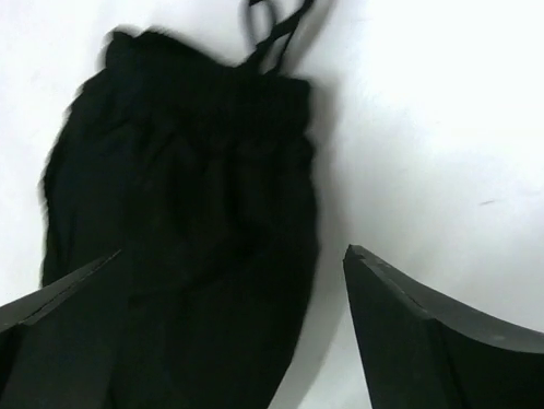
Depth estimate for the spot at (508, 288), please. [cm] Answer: 20.6 cm
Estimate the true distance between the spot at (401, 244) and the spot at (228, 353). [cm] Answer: 10.5 cm
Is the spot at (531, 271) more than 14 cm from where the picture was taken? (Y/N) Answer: Y
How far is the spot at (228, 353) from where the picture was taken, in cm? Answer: 22.0 cm
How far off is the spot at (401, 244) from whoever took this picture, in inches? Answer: 8.9 in
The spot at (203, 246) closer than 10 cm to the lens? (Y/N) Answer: N
